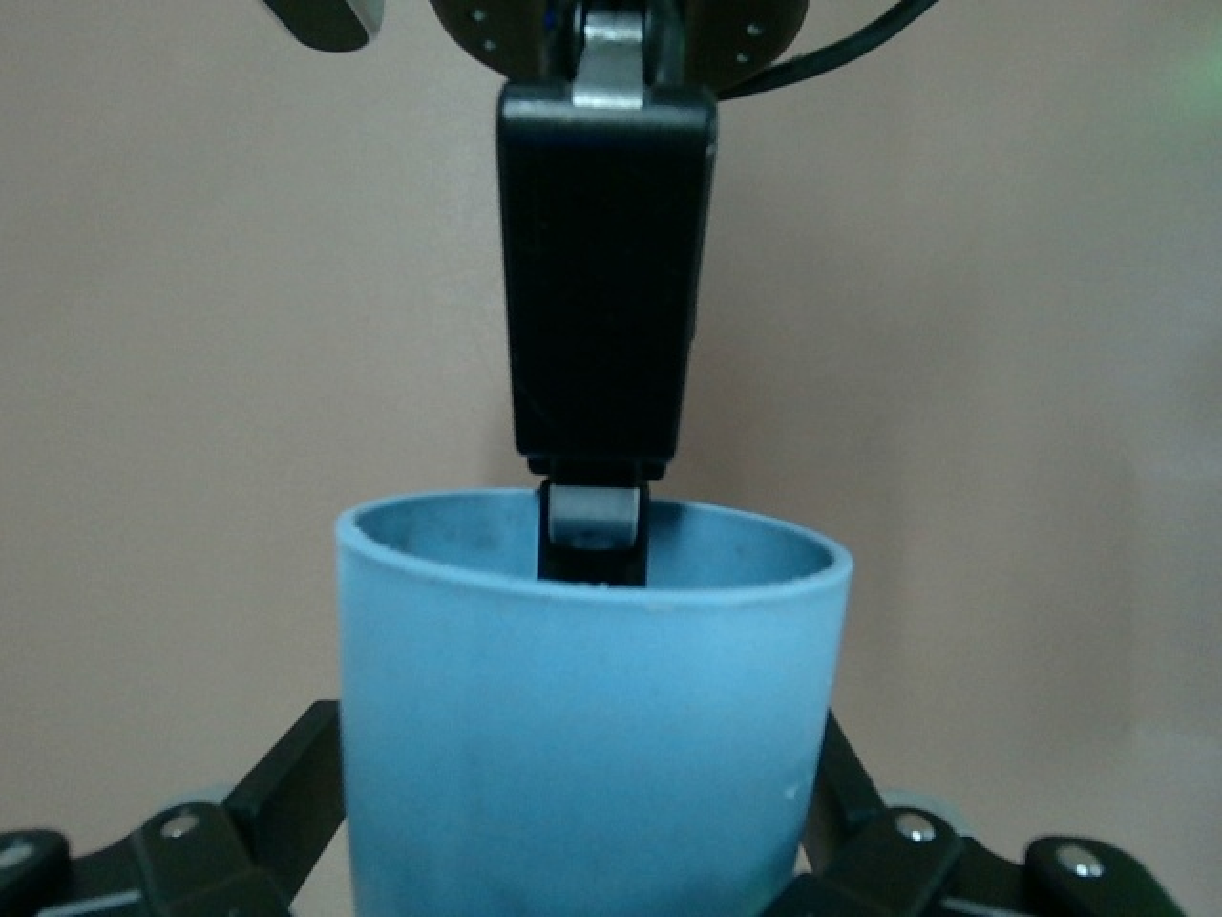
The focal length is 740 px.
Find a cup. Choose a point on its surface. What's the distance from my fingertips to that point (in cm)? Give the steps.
Where the fingertips would meet: at (570, 746), depth ≈ 16.4 cm
Cup: at (566, 749), depth ≈ 10.6 cm
Ahead = object depth - fingertip depth = 10.6 - 16.4 = -5.8 cm
Right of the fingertips ≈ 0.3 cm
Down from the fingertips ≈ -2.2 cm
Straight-line distance = √(ahead² + right² + down²) = √((-5.8)² + 0.3² + (-2.2)²) = 6.2 cm
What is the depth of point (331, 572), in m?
0.441
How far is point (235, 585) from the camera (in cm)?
43.6
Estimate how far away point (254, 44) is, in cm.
47.4
